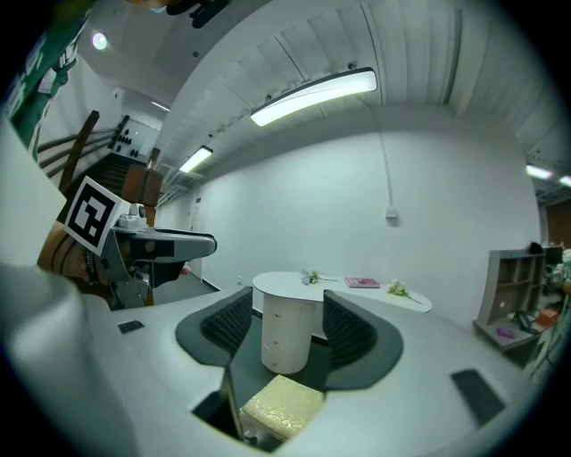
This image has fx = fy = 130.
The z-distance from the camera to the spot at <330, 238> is 1.14 m.
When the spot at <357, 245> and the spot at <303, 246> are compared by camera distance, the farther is the spot at <303, 246>.
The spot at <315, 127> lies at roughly 1.38 m from the camera.
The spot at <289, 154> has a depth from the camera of 1.50 m.
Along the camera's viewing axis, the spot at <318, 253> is 1.18 m out.
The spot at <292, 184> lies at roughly 1.42 m from the camera.
